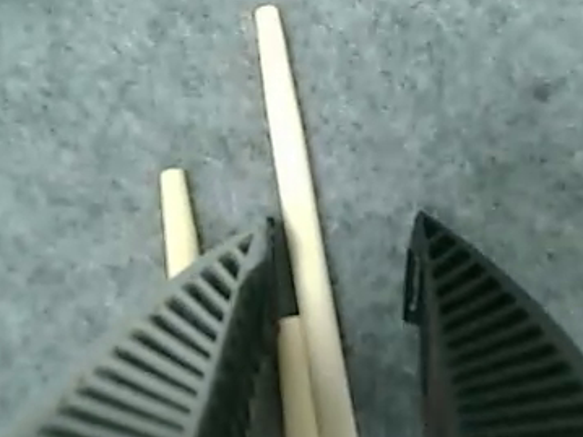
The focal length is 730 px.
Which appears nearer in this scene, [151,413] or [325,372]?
[151,413]

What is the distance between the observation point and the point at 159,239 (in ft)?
0.410

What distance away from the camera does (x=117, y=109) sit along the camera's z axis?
12.9 cm

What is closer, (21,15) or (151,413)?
(151,413)

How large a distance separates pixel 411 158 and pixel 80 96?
0.060 meters

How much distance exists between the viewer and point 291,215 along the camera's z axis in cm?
13.0

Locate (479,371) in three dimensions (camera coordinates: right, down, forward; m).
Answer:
(0.024, 0.019, 0.092)

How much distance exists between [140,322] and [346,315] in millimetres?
40

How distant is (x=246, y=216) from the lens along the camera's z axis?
12.9cm

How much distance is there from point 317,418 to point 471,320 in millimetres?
36

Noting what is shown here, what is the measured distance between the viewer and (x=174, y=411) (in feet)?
0.297

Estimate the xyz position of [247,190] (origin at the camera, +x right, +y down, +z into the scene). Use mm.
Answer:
(-8, -5, 130)

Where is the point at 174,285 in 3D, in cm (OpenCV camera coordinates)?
(-1.7, 0.9, 10.9)

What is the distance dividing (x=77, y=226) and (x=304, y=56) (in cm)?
5.1

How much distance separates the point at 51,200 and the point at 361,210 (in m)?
0.052

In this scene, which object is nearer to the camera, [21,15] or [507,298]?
[507,298]

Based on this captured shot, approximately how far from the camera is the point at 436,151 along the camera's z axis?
0.451 ft

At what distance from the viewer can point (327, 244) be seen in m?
0.130

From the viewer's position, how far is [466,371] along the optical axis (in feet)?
0.304

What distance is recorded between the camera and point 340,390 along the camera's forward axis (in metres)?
0.124
